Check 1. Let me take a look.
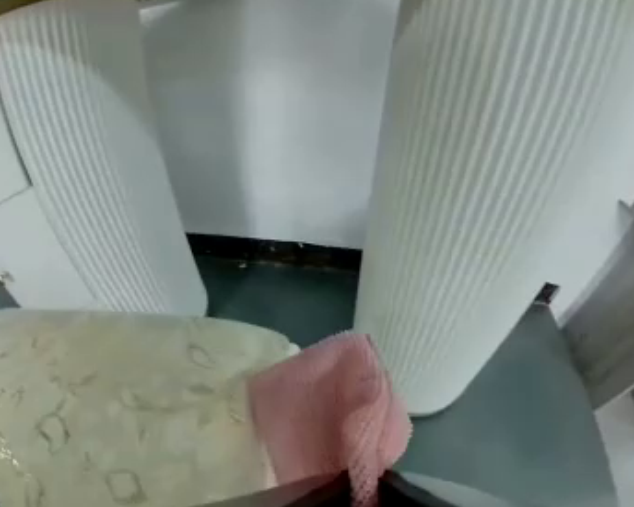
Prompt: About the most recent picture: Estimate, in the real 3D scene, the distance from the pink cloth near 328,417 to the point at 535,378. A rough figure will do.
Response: I get 76 cm.

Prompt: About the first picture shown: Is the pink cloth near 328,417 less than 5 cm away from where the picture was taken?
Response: No.

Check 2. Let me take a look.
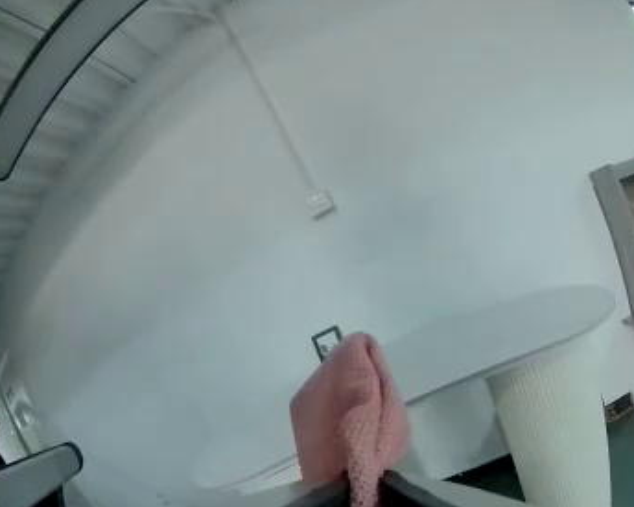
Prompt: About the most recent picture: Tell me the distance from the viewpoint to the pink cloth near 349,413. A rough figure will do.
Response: About 10 cm from the camera.

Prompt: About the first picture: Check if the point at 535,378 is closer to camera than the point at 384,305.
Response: No.

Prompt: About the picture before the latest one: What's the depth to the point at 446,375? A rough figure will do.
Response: The depth is 40 cm.

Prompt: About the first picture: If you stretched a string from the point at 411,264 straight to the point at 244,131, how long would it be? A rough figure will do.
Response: I'd say 59 cm.

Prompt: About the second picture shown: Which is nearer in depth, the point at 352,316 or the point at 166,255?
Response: The point at 352,316, I think.

